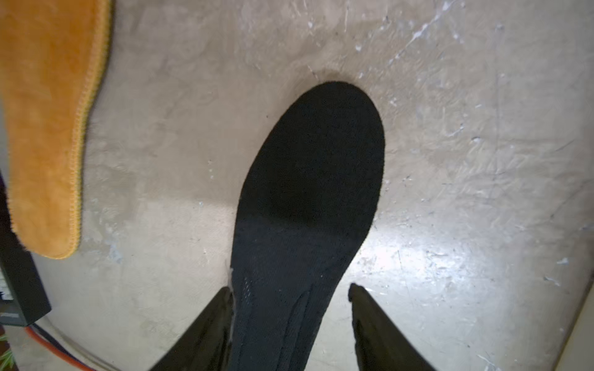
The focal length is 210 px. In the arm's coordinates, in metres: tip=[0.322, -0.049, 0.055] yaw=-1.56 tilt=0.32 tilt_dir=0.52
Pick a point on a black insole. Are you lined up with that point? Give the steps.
Black insole: at (312, 167)
Where the gripper would land: (304, 252)
Offset right in the picture: about 0.005 m
Offset up in the picture: about 0.052 m
Picture right, in the arm's axes = (cos(yaw), sin(yaw)) = (cos(-1.56), sin(-1.56)) = (0.011, -1.000)
Picture up, in the arm's axes = (-sin(yaw), cos(yaw)) = (1.000, 0.011)
Move = offset right * picture right + offset up * picture up = 0.005 * (0.011, -1.000) + 0.052 * (1.000, 0.011) = (0.052, -0.004) m
New position = tip + move = (0.322, -0.049) + (0.052, -0.004) = (0.374, -0.053) m
Length of the move = sqrt(0.052^2 + (-0.004)^2) = 0.052 m
Lined up (within 0.02 m)? 0.052 >= 0.02, so no
